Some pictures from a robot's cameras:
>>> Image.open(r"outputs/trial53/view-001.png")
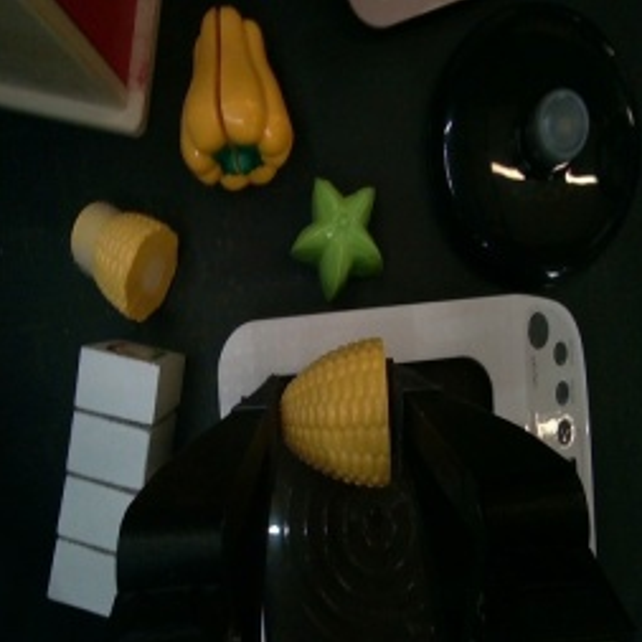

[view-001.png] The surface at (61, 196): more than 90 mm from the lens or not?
yes
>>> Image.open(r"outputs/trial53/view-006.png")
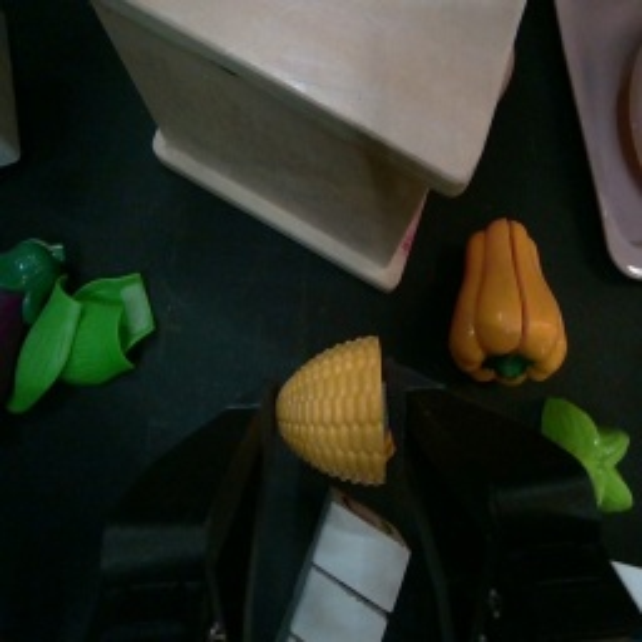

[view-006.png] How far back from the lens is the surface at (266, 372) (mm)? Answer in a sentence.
Measured from the camera, the surface at (266, 372) is 212 mm away.
